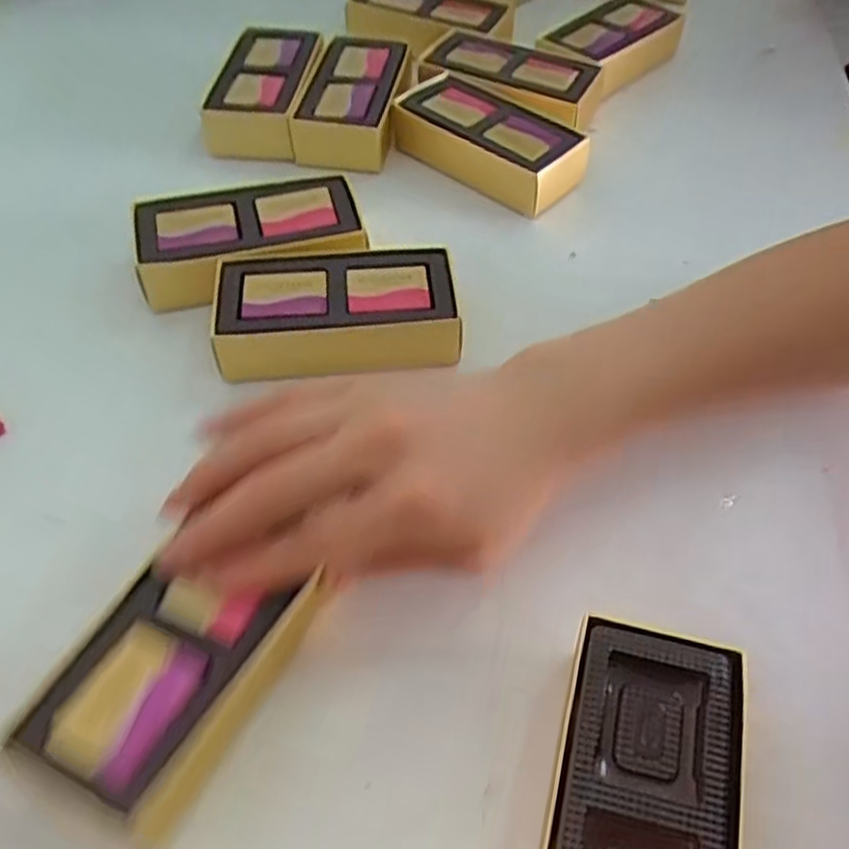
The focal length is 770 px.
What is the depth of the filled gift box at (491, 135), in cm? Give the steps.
Edges: (395, 99), (576, 185)
Real span ≈ 12.6 cm
Apparent span = √((576 − 395)² + (185 − 99)²) = 200 px
Distance from the camera = focal length × real span / apparent span = 770 × 12.6 / 200 = 48.5 cm
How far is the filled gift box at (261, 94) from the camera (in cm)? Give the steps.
Edges: (261, 27), (261, 160)
Real span ≈ 8.7 cm
Apparent span = 160 − 27 = 133 px
Distance from the camera = focal length × real span / apparent span = 770 × 8.7 / 133 = 50.4 cm
